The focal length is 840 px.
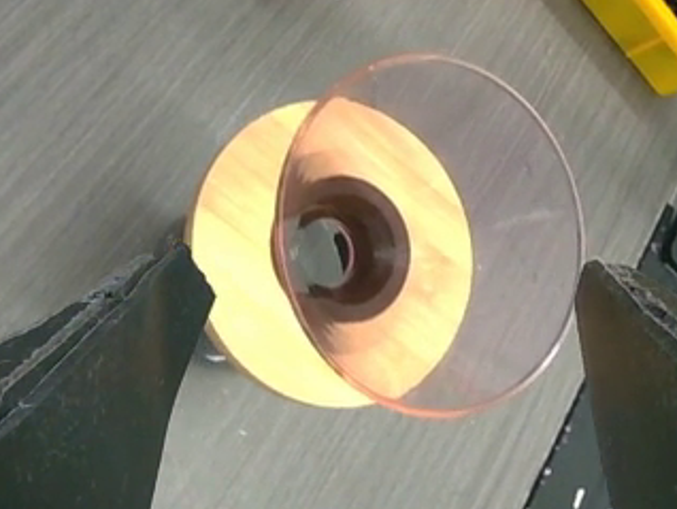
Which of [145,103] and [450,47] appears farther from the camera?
[450,47]

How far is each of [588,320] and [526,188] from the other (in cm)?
17.3

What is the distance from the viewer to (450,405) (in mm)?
268

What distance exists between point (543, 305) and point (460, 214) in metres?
0.071

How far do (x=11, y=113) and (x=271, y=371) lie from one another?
0.208 metres

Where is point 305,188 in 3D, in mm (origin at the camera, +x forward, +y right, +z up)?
(324, -12, 26)

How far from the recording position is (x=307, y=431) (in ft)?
1.521

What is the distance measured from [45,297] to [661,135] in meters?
0.449

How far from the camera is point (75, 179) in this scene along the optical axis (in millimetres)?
429

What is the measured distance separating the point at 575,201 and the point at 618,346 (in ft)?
0.560

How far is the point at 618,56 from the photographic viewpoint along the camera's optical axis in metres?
0.607

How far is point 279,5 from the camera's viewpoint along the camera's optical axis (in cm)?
49.1

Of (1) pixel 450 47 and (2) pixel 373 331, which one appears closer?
(2) pixel 373 331

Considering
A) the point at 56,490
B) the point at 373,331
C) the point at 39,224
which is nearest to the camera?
the point at 56,490

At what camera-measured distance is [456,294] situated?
347 mm

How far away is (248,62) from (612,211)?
27.9 cm

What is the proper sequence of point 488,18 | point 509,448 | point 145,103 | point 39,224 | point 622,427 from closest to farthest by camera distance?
point 622,427
point 39,224
point 145,103
point 509,448
point 488,18

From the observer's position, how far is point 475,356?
0.318 metres

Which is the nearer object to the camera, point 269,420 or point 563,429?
point 269,420

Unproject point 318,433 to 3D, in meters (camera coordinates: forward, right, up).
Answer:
(0.467, -0.010, -0.096)

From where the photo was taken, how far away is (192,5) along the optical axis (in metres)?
0.468

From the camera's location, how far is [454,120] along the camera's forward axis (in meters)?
0.313

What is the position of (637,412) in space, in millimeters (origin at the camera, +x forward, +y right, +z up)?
(116, 42, -22)
